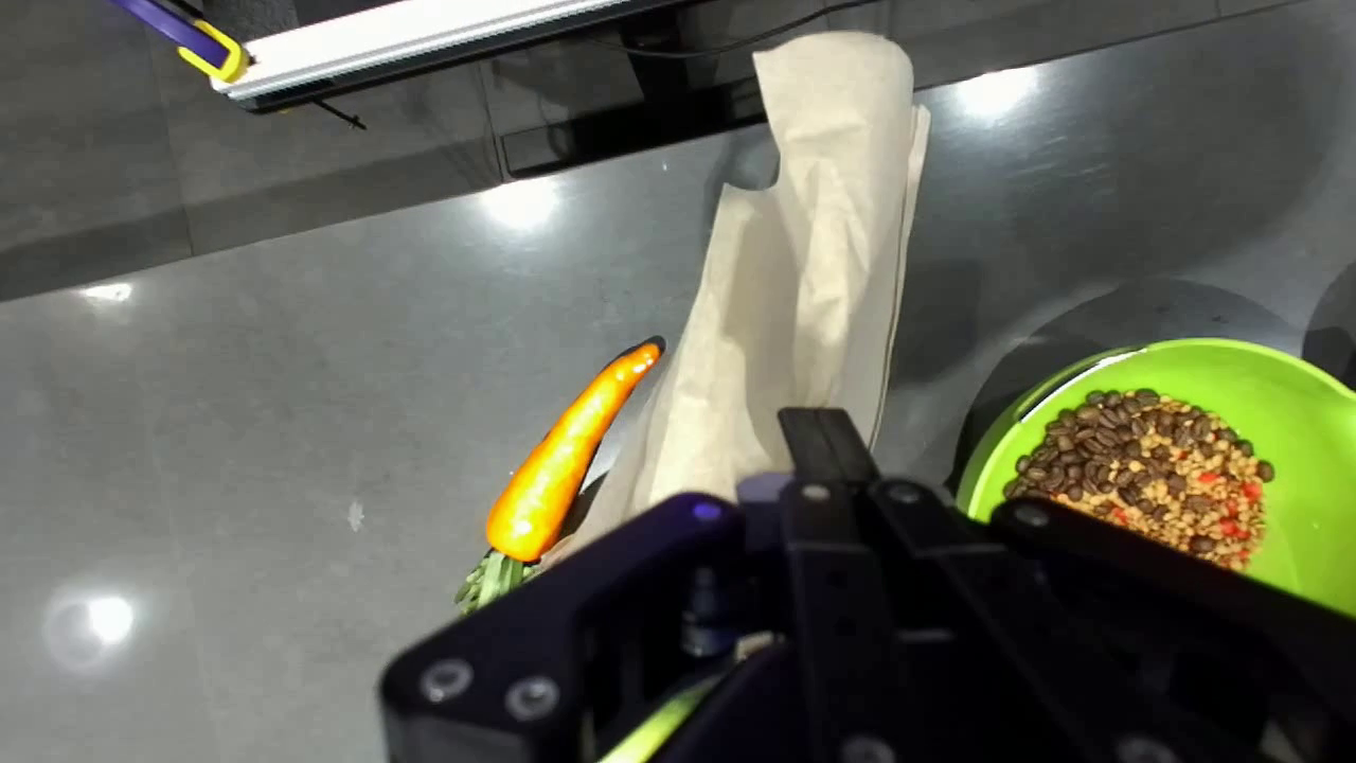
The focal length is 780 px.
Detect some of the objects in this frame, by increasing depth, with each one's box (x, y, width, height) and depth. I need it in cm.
- green bowl: [958, 338, 398, 279]; 35.5 cm
- orange carrot: [486, 337, 178, 226]; 41.3 cm

